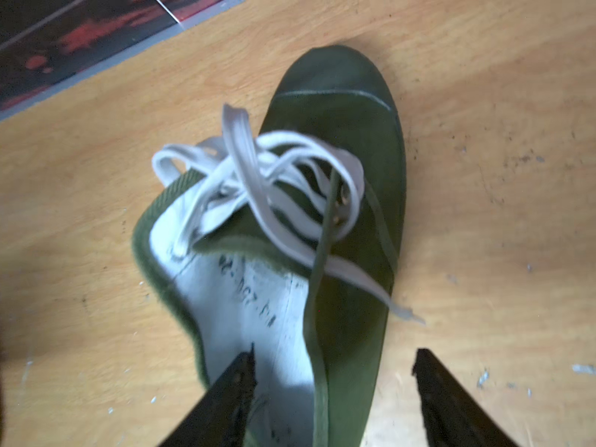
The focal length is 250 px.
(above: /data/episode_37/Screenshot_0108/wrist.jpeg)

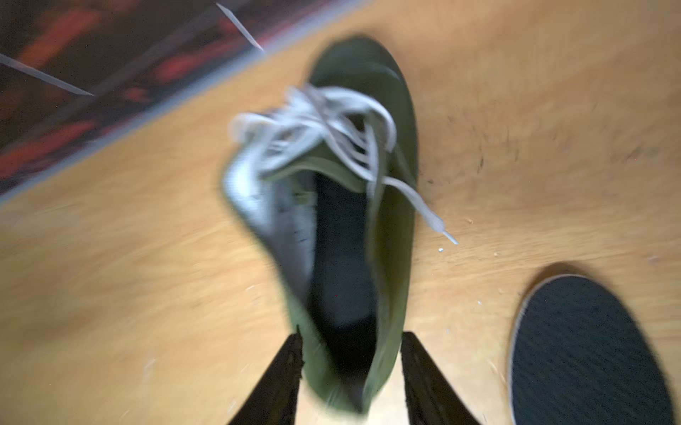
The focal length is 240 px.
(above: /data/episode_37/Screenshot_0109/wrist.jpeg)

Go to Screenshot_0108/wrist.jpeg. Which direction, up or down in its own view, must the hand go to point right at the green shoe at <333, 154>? Up
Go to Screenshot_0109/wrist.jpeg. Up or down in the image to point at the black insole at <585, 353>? Down
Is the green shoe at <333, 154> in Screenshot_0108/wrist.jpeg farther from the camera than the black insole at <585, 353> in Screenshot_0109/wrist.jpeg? No
